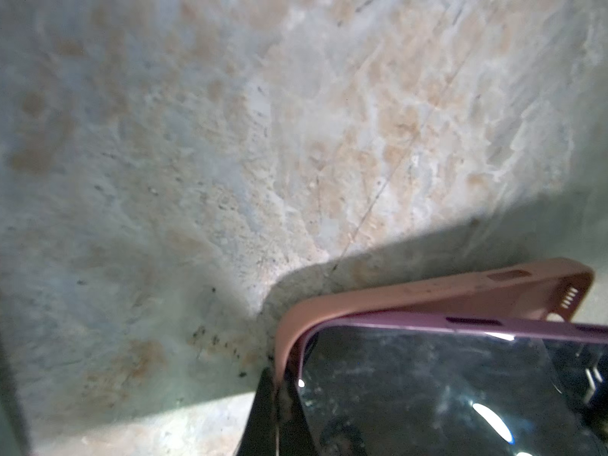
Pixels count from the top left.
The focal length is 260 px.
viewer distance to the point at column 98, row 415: 7 centimetres
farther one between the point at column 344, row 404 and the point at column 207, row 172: The point at column 344, row 404
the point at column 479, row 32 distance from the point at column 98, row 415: 17 centimetres
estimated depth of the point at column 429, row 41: 8 centimetres
